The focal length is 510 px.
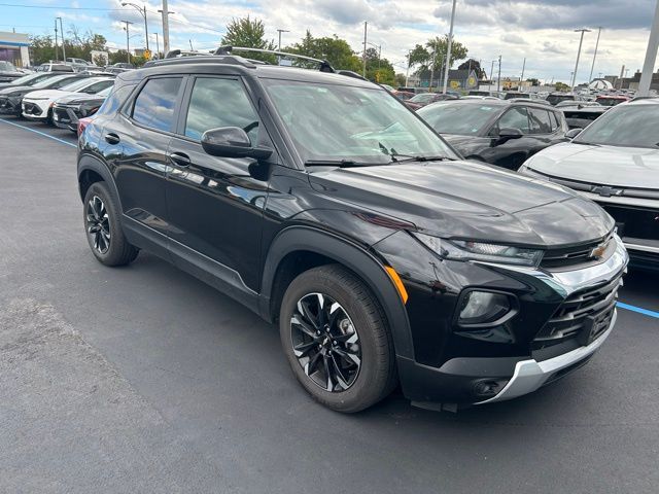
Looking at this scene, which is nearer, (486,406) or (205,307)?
(486,406)

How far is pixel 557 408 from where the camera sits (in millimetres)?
3018

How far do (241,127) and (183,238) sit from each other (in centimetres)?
98

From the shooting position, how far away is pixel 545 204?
2.84m

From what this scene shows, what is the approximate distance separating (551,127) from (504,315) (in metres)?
7.43

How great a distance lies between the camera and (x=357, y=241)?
2549mm

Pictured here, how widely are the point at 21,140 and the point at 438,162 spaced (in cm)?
1395

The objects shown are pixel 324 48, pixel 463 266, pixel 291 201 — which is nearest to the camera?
pixel 463 266

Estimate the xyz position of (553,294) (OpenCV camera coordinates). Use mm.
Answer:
(1020, 218, 2340)

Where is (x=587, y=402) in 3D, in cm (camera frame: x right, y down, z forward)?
(155, 94, 308)

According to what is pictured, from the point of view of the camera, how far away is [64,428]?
2.68 meters

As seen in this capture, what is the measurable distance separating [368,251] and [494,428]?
1.26 meters

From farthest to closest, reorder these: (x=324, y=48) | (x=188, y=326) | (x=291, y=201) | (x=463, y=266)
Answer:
(x=324, y=48) → (x=188, y=326) → (x=291, y=201) → (x=463, y=266)

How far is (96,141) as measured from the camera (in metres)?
4.76

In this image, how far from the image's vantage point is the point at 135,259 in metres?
5.25

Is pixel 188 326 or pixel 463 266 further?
pixel 188 326

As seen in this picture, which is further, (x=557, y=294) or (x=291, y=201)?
(x=291, y=201)

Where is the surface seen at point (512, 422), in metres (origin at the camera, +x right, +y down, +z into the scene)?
(1.02, 0.98, 2.88)

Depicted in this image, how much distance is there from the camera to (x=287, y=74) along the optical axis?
11.8ft

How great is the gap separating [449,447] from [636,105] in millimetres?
5678

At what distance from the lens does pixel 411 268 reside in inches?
93.3

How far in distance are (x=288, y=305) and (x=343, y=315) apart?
0.42 metres

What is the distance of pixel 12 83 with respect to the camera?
18906 millimetres
